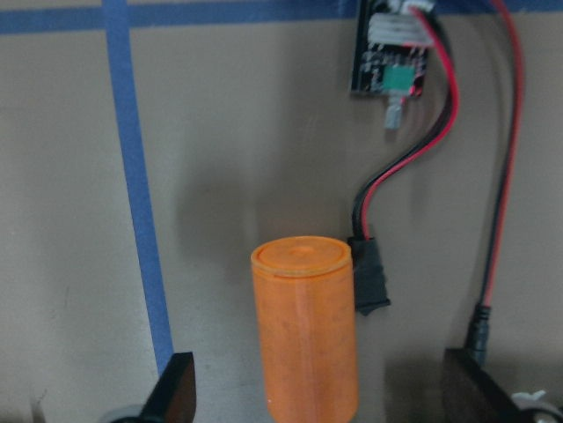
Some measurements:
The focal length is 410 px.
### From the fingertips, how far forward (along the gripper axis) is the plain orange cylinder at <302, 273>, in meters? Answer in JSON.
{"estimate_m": 0.010}

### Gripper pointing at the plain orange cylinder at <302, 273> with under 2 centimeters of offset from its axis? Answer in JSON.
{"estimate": false}

